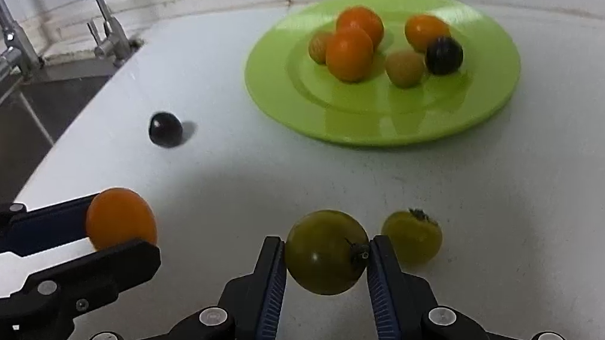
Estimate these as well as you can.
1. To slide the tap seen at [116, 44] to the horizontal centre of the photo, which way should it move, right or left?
right
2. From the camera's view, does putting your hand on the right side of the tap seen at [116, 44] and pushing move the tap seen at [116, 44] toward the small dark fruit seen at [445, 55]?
no
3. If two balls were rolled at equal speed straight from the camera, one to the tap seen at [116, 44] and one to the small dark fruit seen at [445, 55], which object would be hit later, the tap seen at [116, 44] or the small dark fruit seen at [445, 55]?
the tap
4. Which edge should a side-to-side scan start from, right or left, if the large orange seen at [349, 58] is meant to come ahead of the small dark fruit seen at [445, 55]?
left
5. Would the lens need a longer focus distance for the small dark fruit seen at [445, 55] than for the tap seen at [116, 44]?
no
